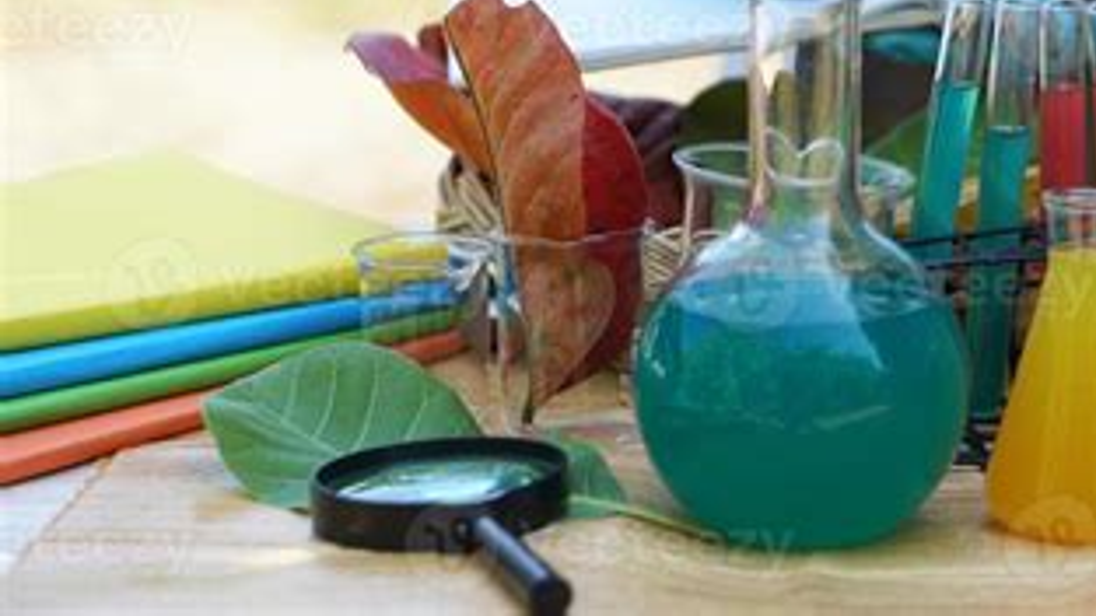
### depth of the test tube with green liquid located at 1003,197
(in meters)
1.39 m from the camera.

### i need the depth for the glass beaker located at 803,316
(in meters)
About 1.25 m from the camera.

### What's the range from the camera to the conical flask with orange liquid located at 1083,397 (meters)?
1.28 m or so.

